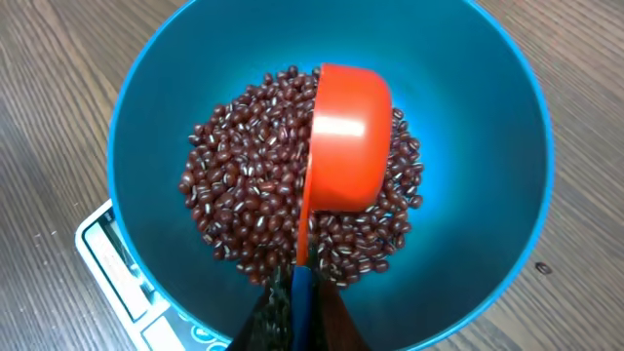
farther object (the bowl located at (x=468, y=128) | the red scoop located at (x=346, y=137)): bowl
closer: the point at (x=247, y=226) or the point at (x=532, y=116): point at (x=532, y=116)
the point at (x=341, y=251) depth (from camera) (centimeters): 15.4
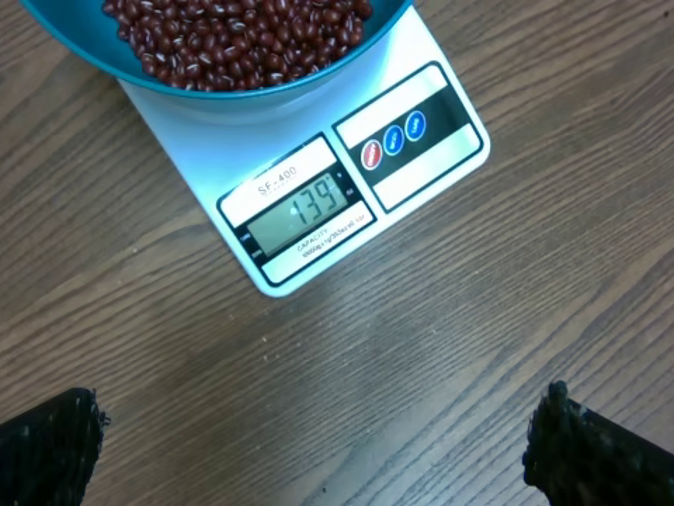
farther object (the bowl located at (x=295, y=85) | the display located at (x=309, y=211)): display
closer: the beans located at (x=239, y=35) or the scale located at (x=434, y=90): beans
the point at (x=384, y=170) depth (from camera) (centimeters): 25.0
